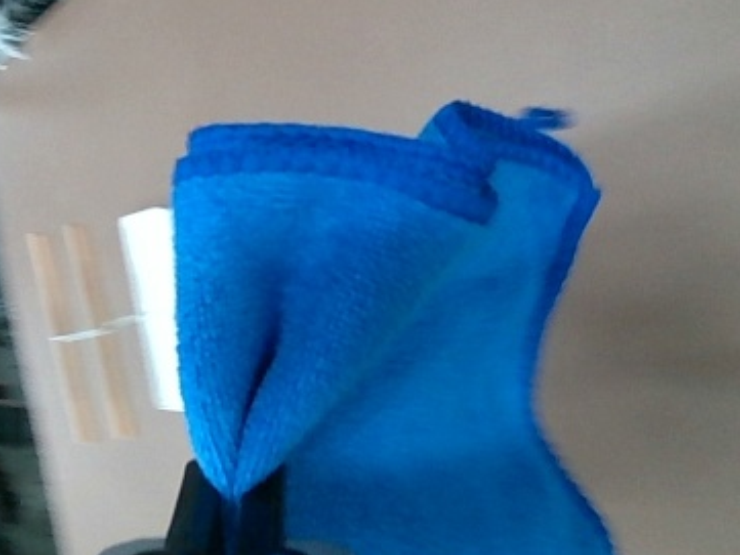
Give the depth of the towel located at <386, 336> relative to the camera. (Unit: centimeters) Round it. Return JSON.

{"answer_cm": 15}

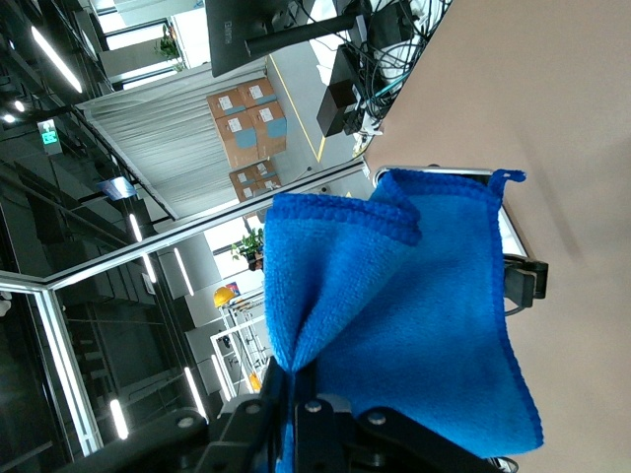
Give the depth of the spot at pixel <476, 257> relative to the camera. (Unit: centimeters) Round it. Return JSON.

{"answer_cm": 17}

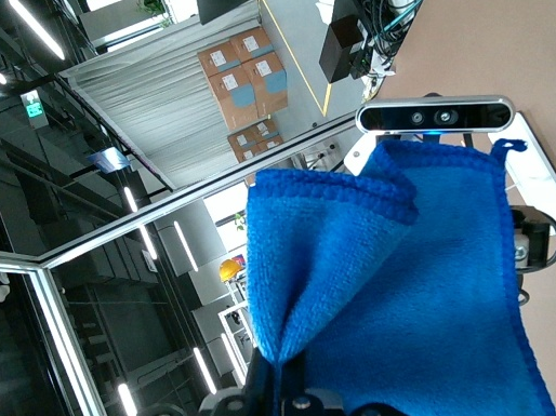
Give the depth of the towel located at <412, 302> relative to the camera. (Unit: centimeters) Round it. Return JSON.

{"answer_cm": 16}

